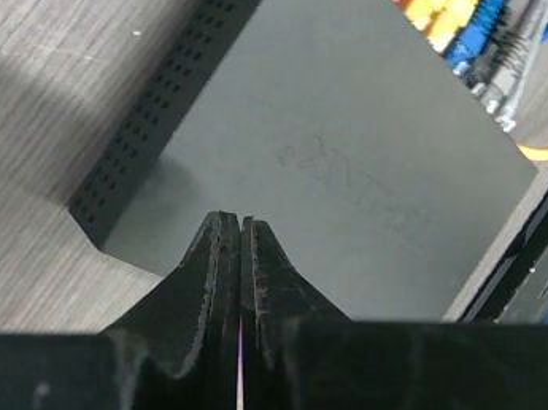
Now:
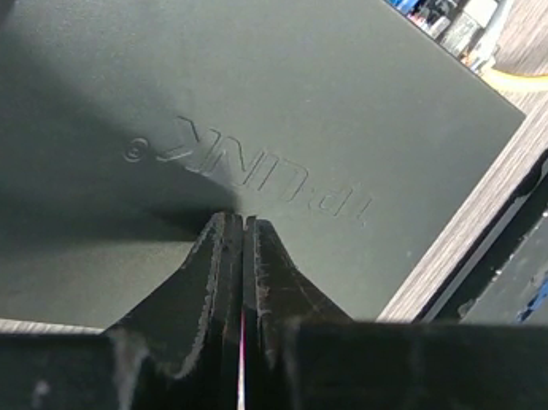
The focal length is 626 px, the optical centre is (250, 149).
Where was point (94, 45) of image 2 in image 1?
[277, 75]
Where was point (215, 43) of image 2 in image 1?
[344, 83]
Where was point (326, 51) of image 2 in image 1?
[407, 97]
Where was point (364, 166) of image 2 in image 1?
[421, 191]
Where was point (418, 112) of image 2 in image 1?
[459, 152]
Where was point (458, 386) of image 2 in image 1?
on the gripper
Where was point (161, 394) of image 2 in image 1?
on the gripper
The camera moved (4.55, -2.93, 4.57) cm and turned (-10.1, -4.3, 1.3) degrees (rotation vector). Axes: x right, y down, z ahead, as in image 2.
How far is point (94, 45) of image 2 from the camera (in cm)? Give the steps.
In image 1: (277, 75)
Lens distortion: small
Corrected for the turn = (277, 75) rotated by (10.1, 4.3, -1.3) degrees = (323, -43)
Shift in x = 323 − 94 = 229 px
Pixels from centre = 323 − 250 = 73 px
Depth = (focal length × move right − pixels from centre × move ahead) ÷ shift = (626 × 4.55 − 73 × 4.57) ÷ 229 = (2848.3 − 333.61) ÷ 229 = 2514.69 ÷ 229 = 11.0 cm
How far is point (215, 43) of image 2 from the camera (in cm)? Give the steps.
In image 1: (344, 83)
Lens distortion: small
Corrected for the turn = (344, 83) rotated by (10.1, 4.3, -1.3) degrees = (394, -37)
Shift in x = 394 − 215 = 179 px
Pixels from centre = 394 − 250 = 144 px
Depth = (focal length × move right − pixels from centre × move ahead) ÷ shift = (626 × 4.55 − 144 × 4.57) ÷ 179 = (2848.3 − 658.08) ÷ 179 = 2190.22 ÷ 179 = 12.2 cm
